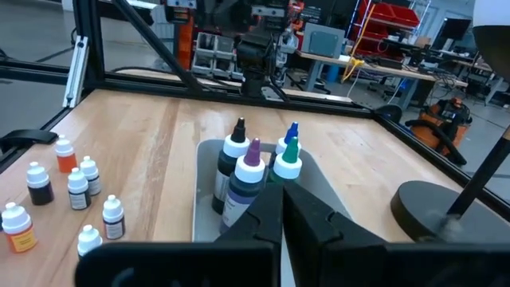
Q1. how much to move the arm left or right and up or down so it lines up with the small orange bottle seen at (17, 220)
In inches, please. Leave out the unit. Count right and down as positive.
A1. [-8.3, 3.1]

Q2. Gripper aimed at the tray seen at (312, 179), within 2 inches? Answer yes or no.
A2. no

Q3. How far ahead of your fingertips is the small orange bottle seen at (17, 220), counting only the way the gripper faces? In inches, please. Leave out the unit.
A3. 3.3

Q4. In this image, is the small white-capped bottle seen at (88, 164) less than 6 inches from the tips of the fingers? Answer yes or no.
A4. no

Q5. What's the forward offset of the food coloring bottle seen at (236, 143) from the fingertips along the tool axis? In inches, please. Leave out the unit.
A5. 6.1

Q6. side-to-side offset of the food coloring bottle seen at (236, 143) from fingertips
In inches, please. Leave out the unit. Use signs: + is right.
A6. -1.2

Q7. how far do the fingers have to go forward to get to the tray seen at (312, 179)
In inches, please. Leave out the unit.
A7. 6.7

